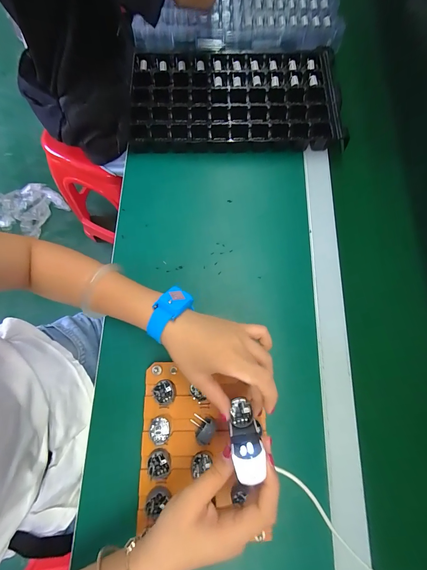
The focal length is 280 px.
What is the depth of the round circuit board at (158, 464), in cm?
32.3
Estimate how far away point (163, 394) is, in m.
0.343
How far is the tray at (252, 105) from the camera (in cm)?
48.0
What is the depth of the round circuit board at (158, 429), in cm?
33.4
